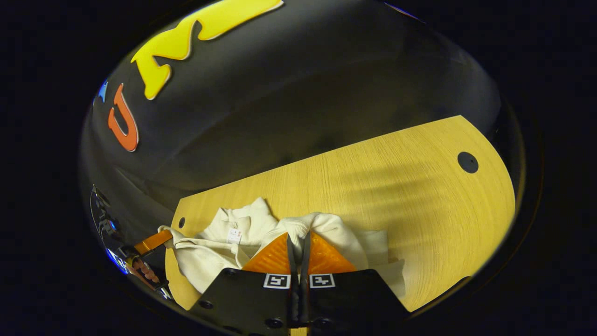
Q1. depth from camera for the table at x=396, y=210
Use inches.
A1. 7.2

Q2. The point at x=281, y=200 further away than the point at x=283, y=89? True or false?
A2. true

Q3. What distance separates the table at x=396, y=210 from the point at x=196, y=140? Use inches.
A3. 17.7

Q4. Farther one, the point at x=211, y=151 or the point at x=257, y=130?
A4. point at x=211, y=151

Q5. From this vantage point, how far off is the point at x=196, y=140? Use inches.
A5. 11.9

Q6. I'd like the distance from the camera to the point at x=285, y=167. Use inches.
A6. 14.3

